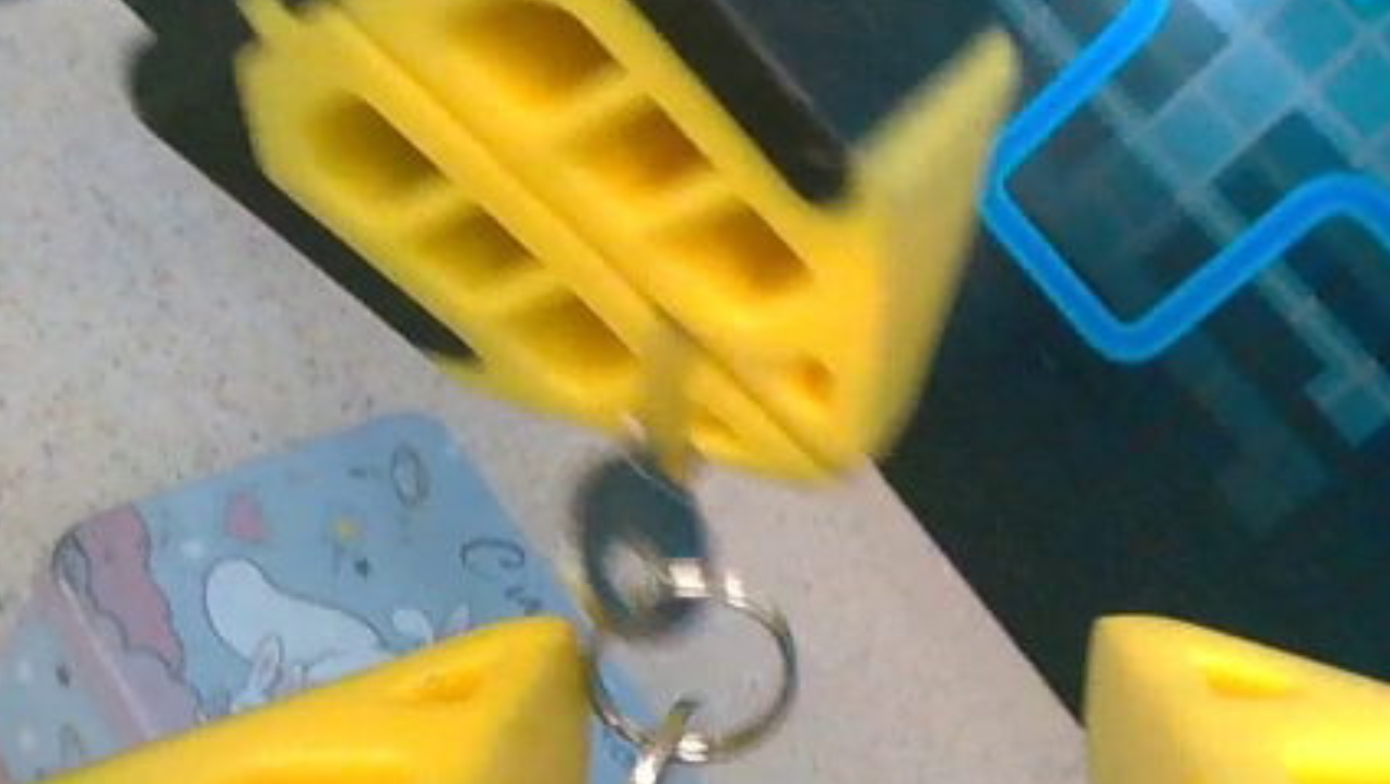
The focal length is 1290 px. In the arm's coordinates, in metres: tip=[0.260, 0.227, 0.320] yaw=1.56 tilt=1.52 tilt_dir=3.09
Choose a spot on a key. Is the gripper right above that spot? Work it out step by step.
Key: pixel (637, 536)
Going straight down, the gripper lands: below the image
Offset right in the image ≈ -0.016 m
Offset up in the image ≈ 0.006 m
Image right, in the arm's axes = (cos(yaw), sin(yaw)) = (cos(1.56), sin(1.56)) = (0.011, 1.000)
Image up, in the arm's axes = (-sin(yaw), cos(yaw)) = (-1.000, 0.011)
Move = offset right × image right + offset up × image up = -0.016 × (0.011, 1.000) + 0.006 × (-1.000, 0.011) = (-0.006, -0.016) m
Target = tip + move = (0.260, 0.227) + (-0.006, -0.016) = (0.254, 0.211) m
Length of the move = √((-0.006)² + (-0.016)²) = 0.017 m
Lined up (within 0.02 m)? 0.017 < 0.02, so yes
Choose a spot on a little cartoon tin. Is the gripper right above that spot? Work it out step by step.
Little cartoon tin: pixel (224, 601)
Going straight down, the gripper lands: below the image
Offset right in the image ≈ -0.010 m
Offset up in the image ≈ 0.164 m
Image right, in the arm's axes = (cos(yaw), sin(yaw)) = (cos(1.56), sin(1.56)) = (0.011, 1.000)
Image up, in the arm's axes = (-sin(yaw), cos(yaw)) = (-1.000, 0.011)
Move = offset right × image right + offset up × image up = -0.010 × (0.011, 1.000) + 0.164 × (-1.000, 0.011) = (-0.164, -0.008) m
Target = tip + move = (0.260, 0.227) + (-0.164, -0.008) = (0.096, 0.219) m
Length of the move = √((-0.164)² + (-0.008)²) = 0.164 m
Lined up (within 0.02 m)? 0.164 ≥ 0.02, so no
